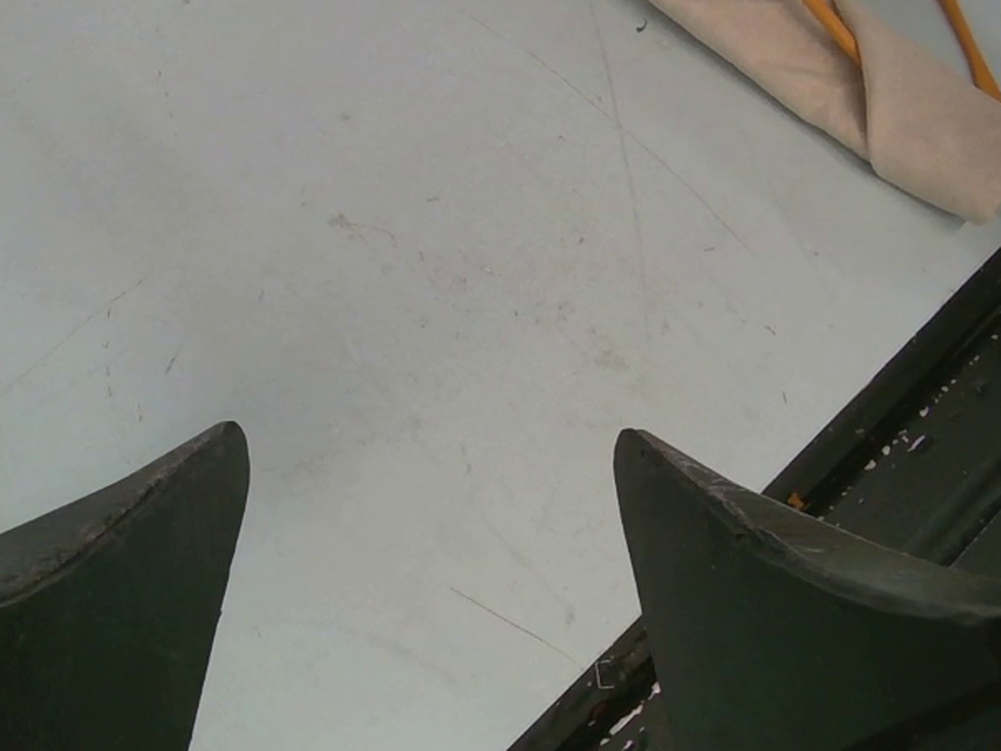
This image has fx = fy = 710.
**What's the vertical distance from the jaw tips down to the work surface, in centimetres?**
22.6 cm.

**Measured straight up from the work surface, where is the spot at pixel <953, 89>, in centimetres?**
2.5 cm.

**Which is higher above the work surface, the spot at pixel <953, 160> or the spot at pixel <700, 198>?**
The spot at pixel <953, 160>.

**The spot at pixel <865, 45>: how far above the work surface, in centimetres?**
2.8 cm.

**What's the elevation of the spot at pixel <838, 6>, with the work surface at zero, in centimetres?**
2.4 cm.

